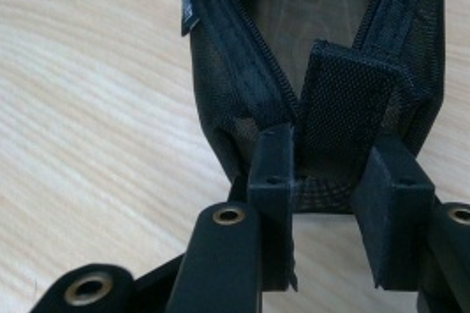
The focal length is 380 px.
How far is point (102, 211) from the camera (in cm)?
15.7
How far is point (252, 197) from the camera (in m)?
0.074
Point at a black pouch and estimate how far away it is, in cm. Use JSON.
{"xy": [319, 25], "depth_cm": 21.7}
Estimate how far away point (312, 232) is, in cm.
14.3
